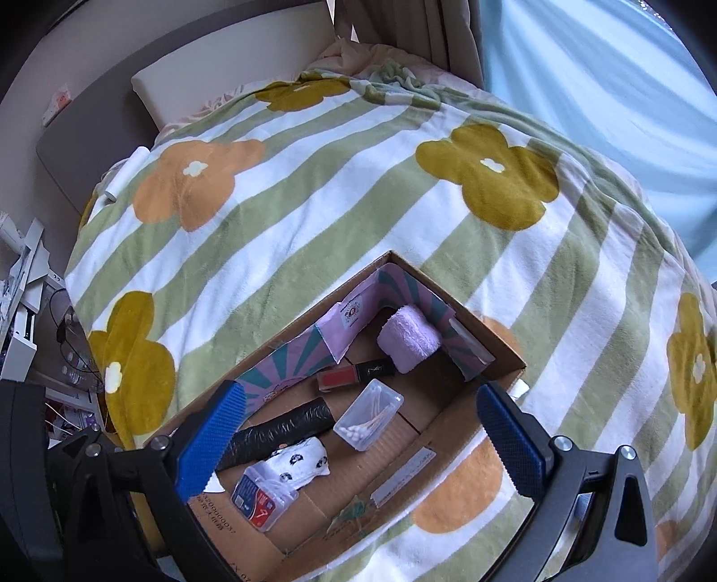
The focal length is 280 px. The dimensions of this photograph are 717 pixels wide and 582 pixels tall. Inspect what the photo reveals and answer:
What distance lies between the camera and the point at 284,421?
0.829ft

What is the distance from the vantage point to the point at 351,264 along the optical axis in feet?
1.12

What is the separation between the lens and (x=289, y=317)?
0.32m

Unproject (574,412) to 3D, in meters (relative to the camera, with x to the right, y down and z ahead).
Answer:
(0.266, 0.133, 0.239)

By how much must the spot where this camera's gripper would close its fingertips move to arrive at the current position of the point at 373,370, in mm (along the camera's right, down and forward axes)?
(13, 32, 146)

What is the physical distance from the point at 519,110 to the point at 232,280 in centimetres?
70.4

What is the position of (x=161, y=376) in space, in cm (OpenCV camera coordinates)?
(-26.6, 9.7, 28.8)

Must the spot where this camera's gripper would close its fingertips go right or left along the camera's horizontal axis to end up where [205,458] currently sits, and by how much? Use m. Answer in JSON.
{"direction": "left", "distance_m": 0.053}

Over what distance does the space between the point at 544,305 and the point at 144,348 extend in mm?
552

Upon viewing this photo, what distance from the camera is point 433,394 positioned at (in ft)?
0.90

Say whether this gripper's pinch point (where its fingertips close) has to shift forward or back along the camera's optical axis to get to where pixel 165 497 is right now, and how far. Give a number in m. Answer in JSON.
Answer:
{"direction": "back", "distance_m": 0.087}

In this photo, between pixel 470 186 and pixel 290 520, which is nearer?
pixel 290 520

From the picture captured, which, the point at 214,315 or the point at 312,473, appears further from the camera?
the point at 214,315

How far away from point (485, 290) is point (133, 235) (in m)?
0.56

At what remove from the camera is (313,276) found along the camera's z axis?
337mm

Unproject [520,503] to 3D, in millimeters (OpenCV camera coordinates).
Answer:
(186, 228, 208)

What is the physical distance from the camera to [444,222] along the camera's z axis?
13.39 inches

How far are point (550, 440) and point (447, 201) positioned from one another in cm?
35.0

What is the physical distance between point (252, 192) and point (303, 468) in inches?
15.29

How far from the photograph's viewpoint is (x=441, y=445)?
0.19 meters

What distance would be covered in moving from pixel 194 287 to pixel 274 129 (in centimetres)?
37.0

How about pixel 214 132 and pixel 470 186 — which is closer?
pixel 470 186

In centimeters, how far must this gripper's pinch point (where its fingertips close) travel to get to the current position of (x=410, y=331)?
12.0

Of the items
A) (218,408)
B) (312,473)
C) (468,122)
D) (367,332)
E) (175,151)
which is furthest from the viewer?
(468,122)

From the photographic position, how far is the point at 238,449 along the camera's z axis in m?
0.23

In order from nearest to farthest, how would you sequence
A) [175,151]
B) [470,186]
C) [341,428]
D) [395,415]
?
1. [341,428]
2. [395,415]
3. [470,186]
4. [175,151]

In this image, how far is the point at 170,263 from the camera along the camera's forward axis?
0.35m
